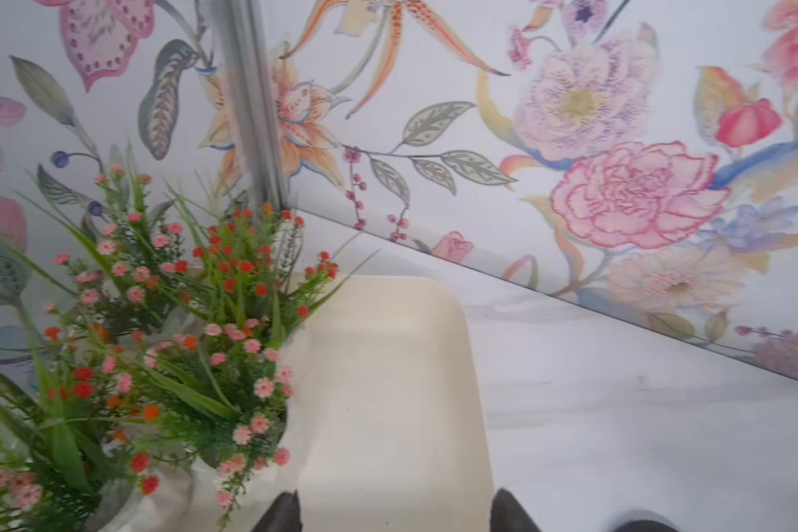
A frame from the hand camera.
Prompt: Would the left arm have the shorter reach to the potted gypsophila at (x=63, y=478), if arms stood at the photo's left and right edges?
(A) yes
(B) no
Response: (A) yes

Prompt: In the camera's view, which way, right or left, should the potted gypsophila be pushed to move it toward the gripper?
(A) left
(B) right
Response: (B) right

